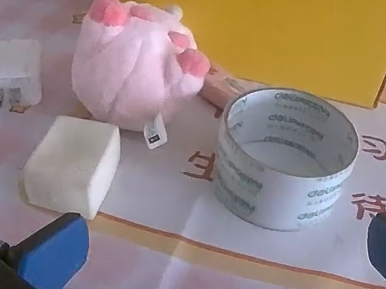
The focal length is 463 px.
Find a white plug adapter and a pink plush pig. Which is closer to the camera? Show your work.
White plug adapter: pixel (11, 73), depth ≈ 29.8 cm
Pink plush pig: pixel (132, 62), depth ≈ 26.5 cm
Compare the depths: 26.5 < 29.8
Answer: pink plush pig
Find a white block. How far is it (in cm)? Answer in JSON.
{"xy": [71, 165], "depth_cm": 23.5}
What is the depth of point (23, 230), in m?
0.228
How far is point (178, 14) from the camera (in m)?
0.331
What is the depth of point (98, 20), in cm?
26.5
